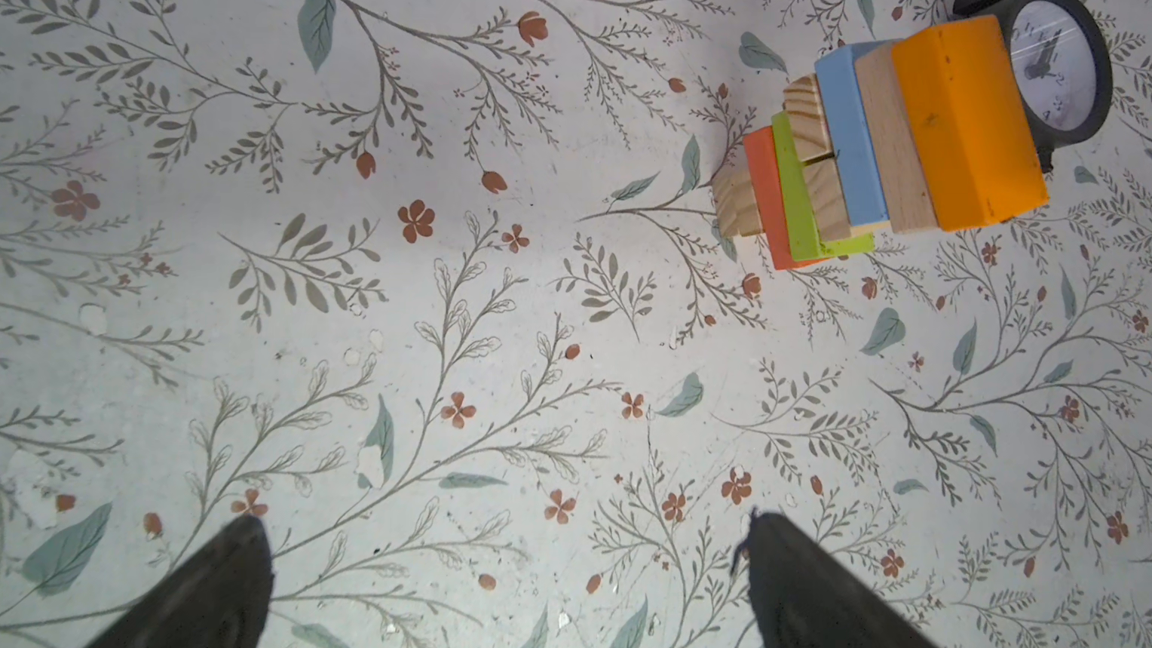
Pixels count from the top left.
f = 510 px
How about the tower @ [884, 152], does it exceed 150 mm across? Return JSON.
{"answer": false}
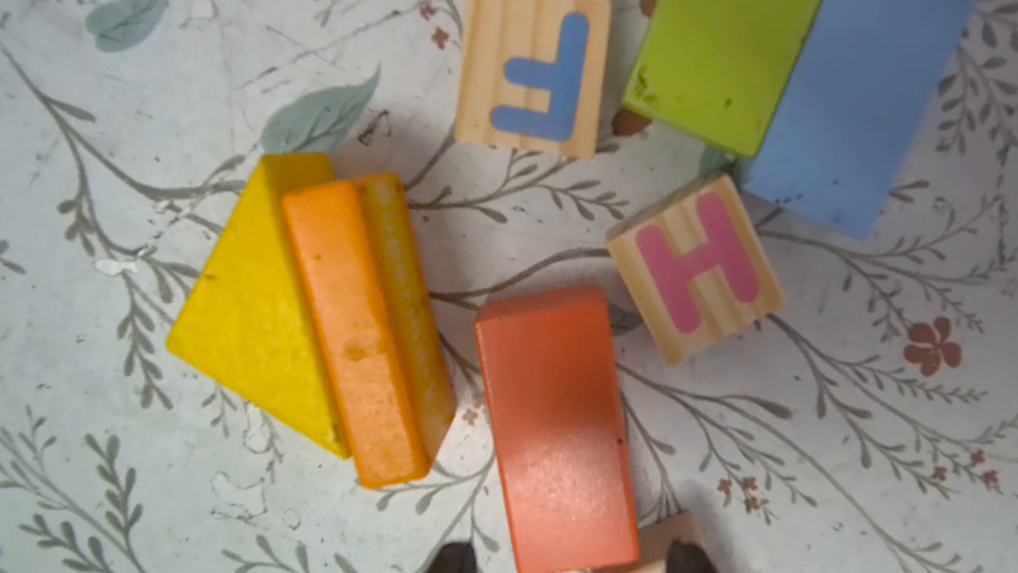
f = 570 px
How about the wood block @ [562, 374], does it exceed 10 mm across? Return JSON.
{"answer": true}
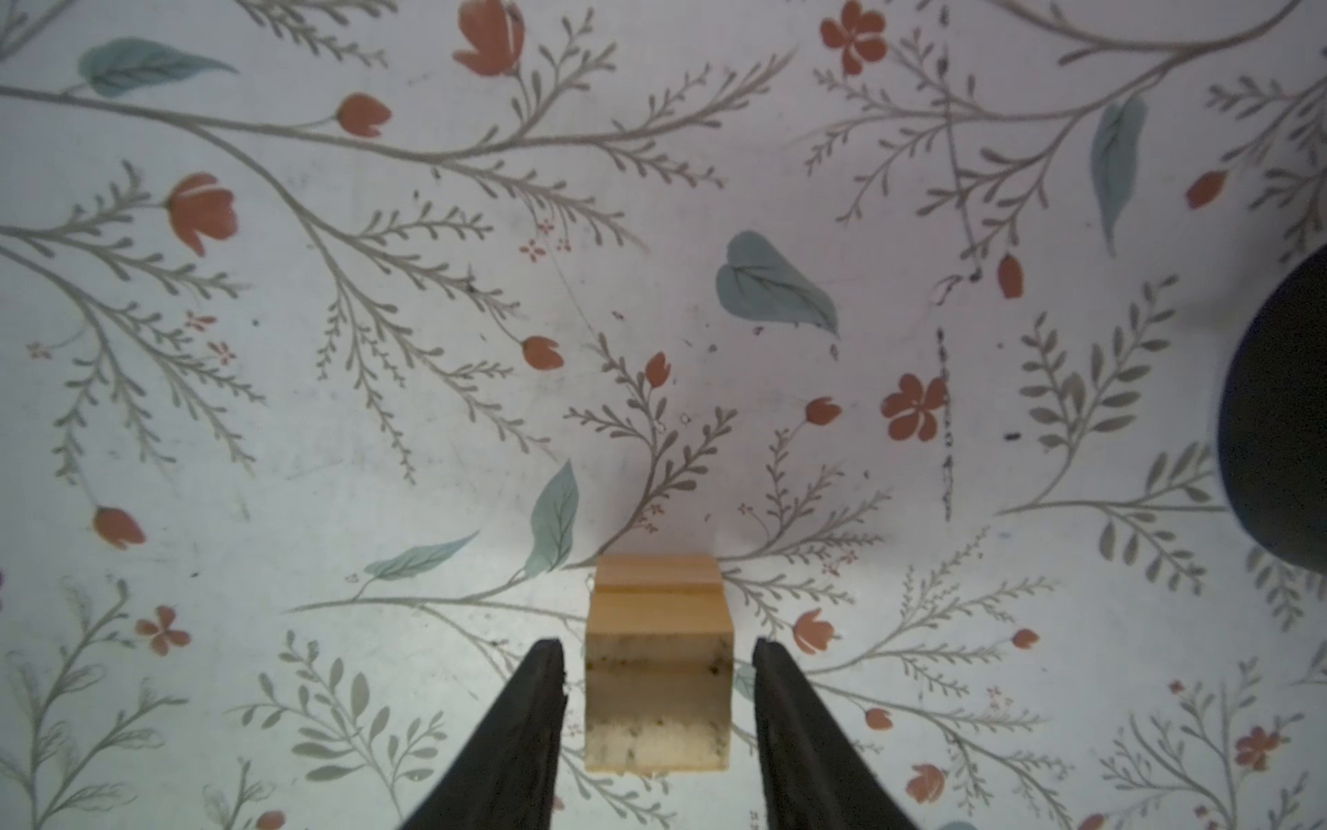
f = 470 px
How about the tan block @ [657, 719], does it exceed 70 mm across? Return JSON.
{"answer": false}
